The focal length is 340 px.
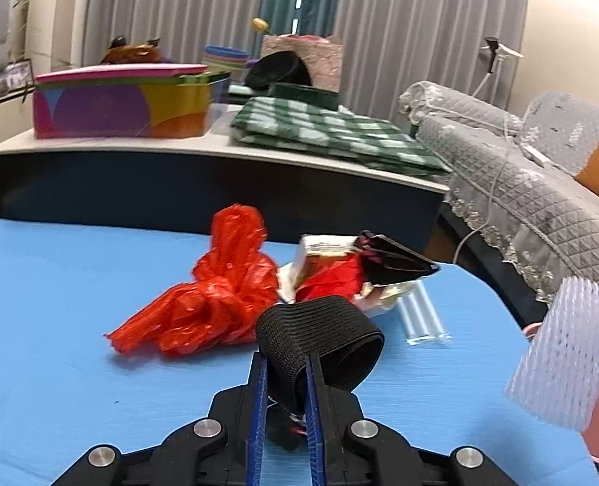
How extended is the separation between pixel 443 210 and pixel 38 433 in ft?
4.711

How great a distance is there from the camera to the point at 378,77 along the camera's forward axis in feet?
6.539

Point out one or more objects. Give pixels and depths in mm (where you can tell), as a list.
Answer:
- torn carton [343, 265]: 265 mm
- clear straw packet [421, 315]
- red plastic bag [220, 293]: 227 mm
- black elastic band [326, 338]
- wrap [566, 354]: 142 mm

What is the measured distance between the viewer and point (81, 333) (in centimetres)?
22.6

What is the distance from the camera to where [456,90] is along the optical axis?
2039mm

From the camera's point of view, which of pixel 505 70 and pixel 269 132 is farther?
pixel 505 70

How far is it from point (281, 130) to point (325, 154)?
0.191ft

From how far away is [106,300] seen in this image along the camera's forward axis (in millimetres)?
265

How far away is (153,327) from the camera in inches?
8.49

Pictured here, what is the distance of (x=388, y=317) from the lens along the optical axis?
0.314 meters

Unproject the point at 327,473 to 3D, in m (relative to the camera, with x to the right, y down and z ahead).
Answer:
(0.006, 0.048, 0.060)

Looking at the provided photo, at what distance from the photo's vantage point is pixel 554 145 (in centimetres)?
136.8

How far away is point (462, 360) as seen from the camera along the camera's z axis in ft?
0.905

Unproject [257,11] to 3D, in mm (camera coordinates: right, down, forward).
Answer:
(-239, -1418, 1734)

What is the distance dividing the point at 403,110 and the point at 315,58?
42.07 inches

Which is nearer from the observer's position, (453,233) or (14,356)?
(14,356)

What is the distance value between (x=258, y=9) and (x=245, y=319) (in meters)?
2.111

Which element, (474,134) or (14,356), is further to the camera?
(474,134)
